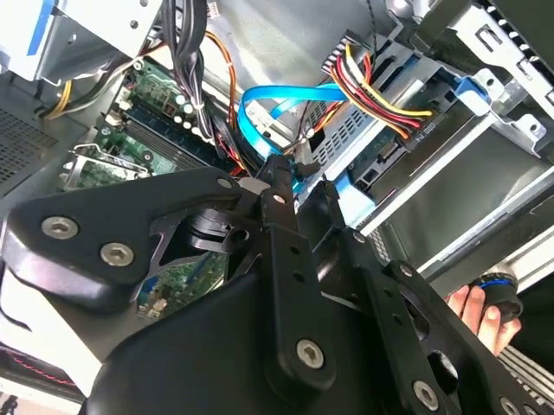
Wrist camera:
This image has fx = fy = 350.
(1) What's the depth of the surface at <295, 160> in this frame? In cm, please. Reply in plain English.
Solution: The camera is separated from the surface at <295, 160> by 27.2 cm.
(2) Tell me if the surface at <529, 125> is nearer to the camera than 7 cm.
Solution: No.
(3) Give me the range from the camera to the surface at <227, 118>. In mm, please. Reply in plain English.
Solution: The estimated depth of the surface at <227, 118> from the camera is 273 mm.
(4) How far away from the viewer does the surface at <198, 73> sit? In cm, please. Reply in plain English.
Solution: Looking through the camera, the surface at <198, 73> is about 22.9 cm away.
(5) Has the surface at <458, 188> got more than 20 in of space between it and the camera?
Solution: No.
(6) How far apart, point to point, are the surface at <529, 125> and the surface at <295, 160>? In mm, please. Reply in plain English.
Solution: Taking depth into account, the surface at <529, 125> and the surface at <295, 160> are 151 mm apart.
